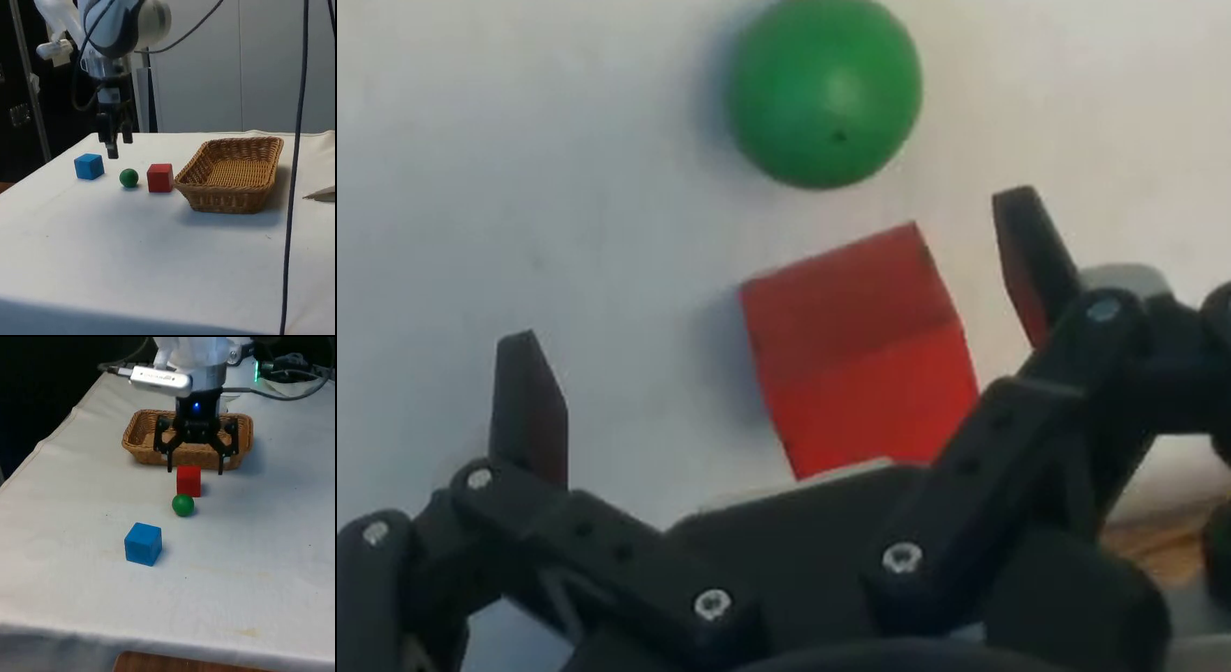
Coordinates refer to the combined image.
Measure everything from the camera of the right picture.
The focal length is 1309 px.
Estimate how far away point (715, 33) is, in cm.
31.4
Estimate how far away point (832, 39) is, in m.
0.280
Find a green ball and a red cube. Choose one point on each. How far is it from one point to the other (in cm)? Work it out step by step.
Green ball: pixel (821, 87), depth ≈ 28.0 cm
Red cube: pixel (863, 365), depth ≈ 31.5 cm
Offset in the image plane ≈ 5.8 cm
Depth offset = 31.5 - 28.0 = 3.5 cm
Distance = sqrt(offset in the image plane^2 + depth offset^2) = sqrt(5.8^2 + 3.5^2) = 6.8 cm
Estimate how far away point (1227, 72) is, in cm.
32.5
